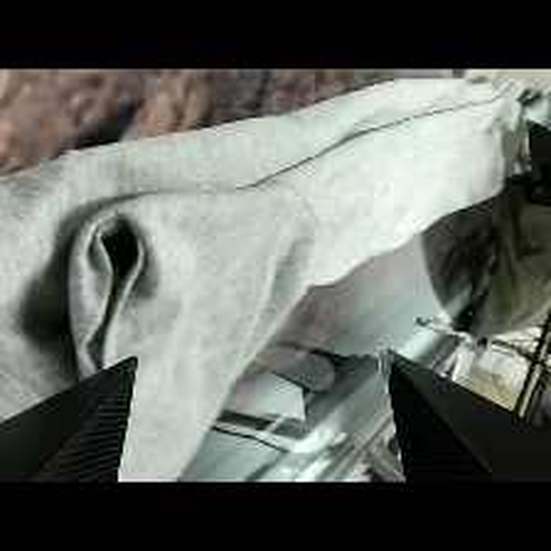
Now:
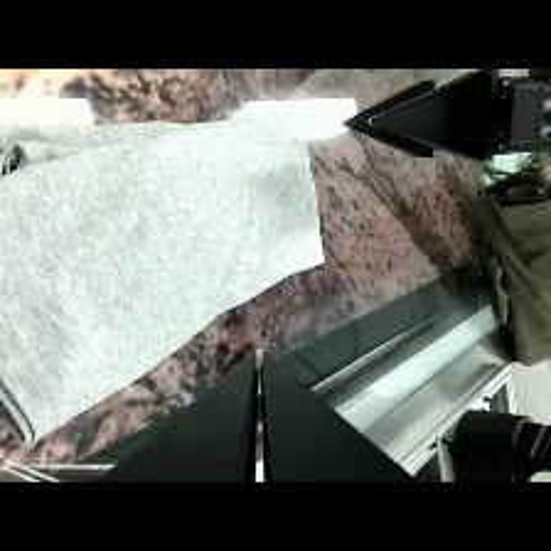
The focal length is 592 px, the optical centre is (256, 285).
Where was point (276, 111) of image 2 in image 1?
[414, 92]
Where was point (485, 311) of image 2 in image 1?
[467, 288]
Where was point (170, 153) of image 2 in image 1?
[331, 140]
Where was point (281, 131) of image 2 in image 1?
[412, 115]
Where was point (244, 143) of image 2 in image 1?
[384, 129]
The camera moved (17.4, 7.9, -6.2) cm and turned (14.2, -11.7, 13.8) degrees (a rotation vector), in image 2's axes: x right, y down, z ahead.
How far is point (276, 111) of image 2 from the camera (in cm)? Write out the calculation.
In image 1: (414, 92)
Lens distortion: small
Without the rotation = (414, 92) rotated by (-14.2, 11.7, -13.8) degrees = (503, 190)
Parallax in x = 503 - 276 = 227 px
Pixels from centre = 503 - 256 = 247 px
Depth = (focal length · move right - pixels from centre · move ahead) / parallax = (592 · 17.4 - 247 · (-6.2)) / 227 = (10300.8 - (-1531.4)) / 227 = 11832.2 / 227 = 52.1 cm
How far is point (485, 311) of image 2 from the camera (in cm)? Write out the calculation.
In image 1: (467, 288)
Lens distortion: small
Without the rotation = (467, 288) rotated by (-14.2, 11.7, -13.8) degrees = (635, 371)
Parallax in x = 635 - 485 = 150 px
Pixels from centre = 635 - 256 = 379 px
Depth = (focal length · move right - pixels from centre · move ahead) / parallax = (592 · 17.4 - 379 · (-6.2)) / 150 = (10300.8 - (-2349.8)) / 150 = 12650.6 / 150 = 84.3 cm
